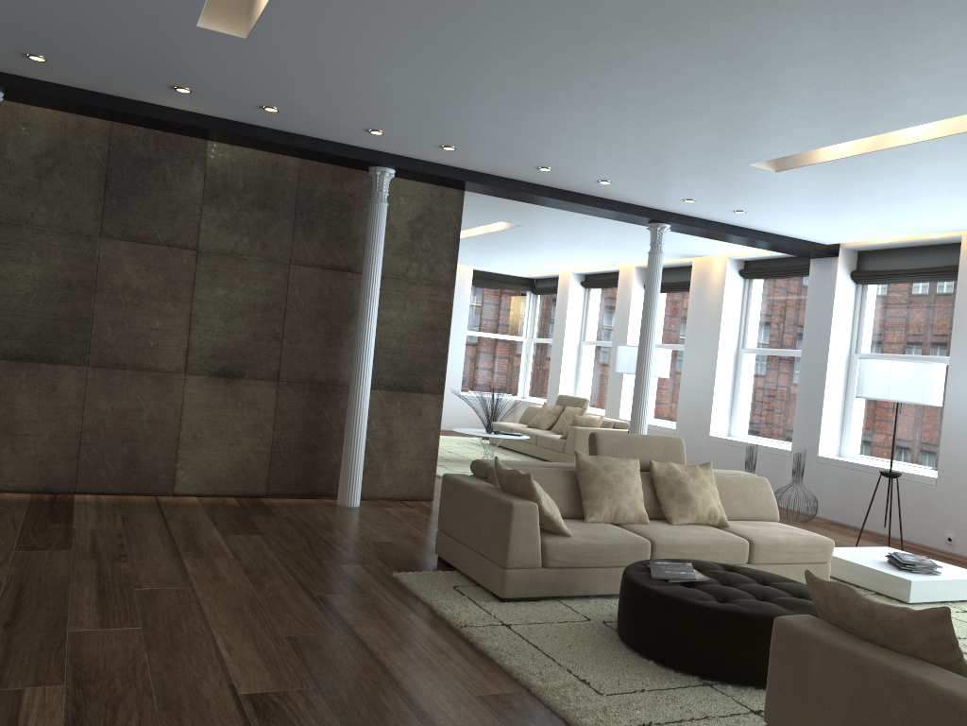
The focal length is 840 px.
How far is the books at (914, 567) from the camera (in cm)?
599.3
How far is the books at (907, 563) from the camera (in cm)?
599.7
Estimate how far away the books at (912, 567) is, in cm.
599.7
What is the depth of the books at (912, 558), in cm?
599.2
